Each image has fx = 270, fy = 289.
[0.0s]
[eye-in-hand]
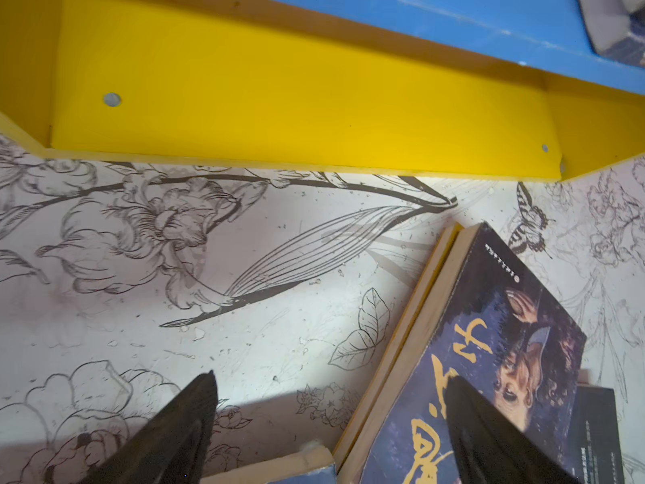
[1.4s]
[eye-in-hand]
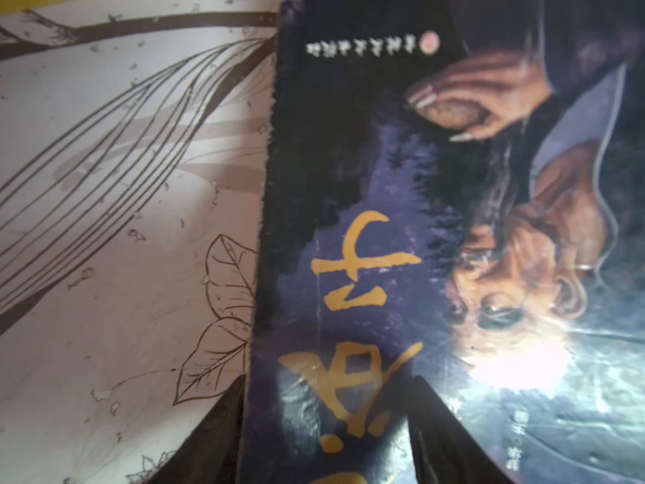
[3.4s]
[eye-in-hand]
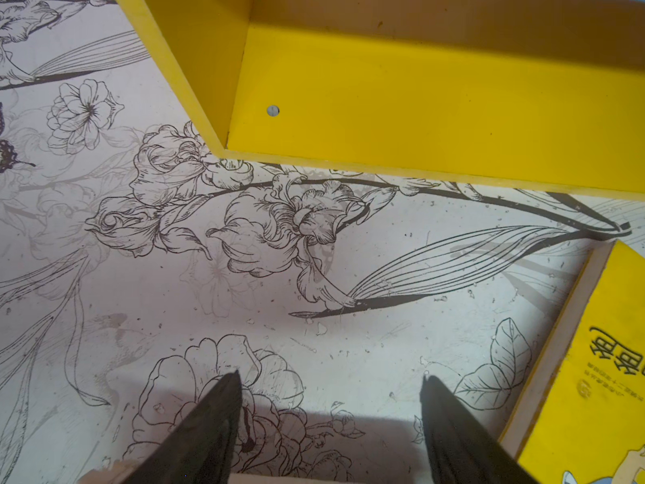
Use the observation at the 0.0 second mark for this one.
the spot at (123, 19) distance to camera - 19.7 centimeters.
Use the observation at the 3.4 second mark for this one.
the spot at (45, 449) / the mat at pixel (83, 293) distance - 8.5 centimeters.
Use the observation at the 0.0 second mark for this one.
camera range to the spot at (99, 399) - 16.6 centimeters.
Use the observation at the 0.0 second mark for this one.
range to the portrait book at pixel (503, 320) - 21.2 centimeters.
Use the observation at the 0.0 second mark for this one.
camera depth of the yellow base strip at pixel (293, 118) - 22.3 centimeters.
